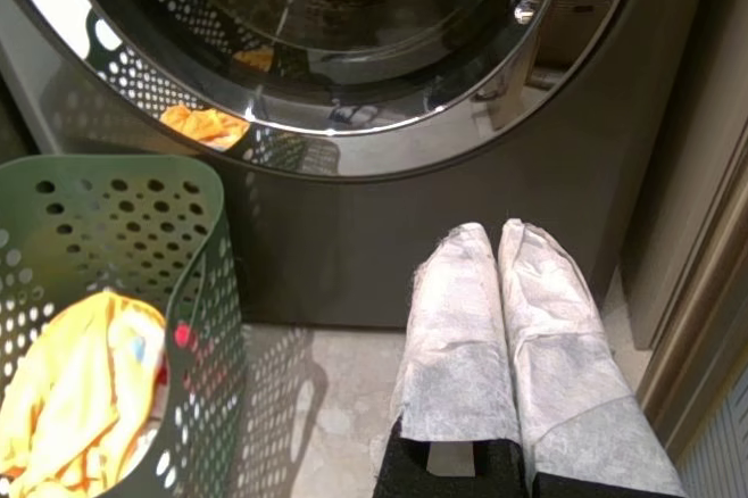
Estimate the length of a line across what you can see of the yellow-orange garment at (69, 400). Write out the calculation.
Physical size ≈ 14.0 cm
Edges: (13, 378), (140, 429)
Size in the image = sqrt((140 - 13)^2 + (429 - 378)^2) = 137 px
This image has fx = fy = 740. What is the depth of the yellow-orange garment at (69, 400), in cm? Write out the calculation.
Depth = focal length * physical size / size in the image = 740 * 14.0 / 137 = 75.6 cm
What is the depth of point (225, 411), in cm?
78.6
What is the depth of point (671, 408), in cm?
34.9
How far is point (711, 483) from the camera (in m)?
0.458
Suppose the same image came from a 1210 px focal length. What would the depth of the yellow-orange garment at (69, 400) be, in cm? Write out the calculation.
Depth = focal length * physical size / size in the image = 1210 * 14.0 / 137 = 123.6 cm
